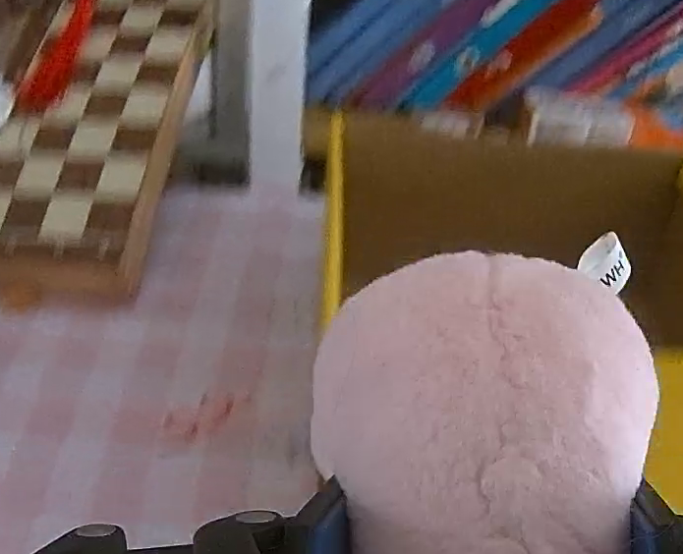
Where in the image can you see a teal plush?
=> can't see any teal plush
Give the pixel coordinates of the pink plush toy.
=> (484, 444)
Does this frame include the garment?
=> no
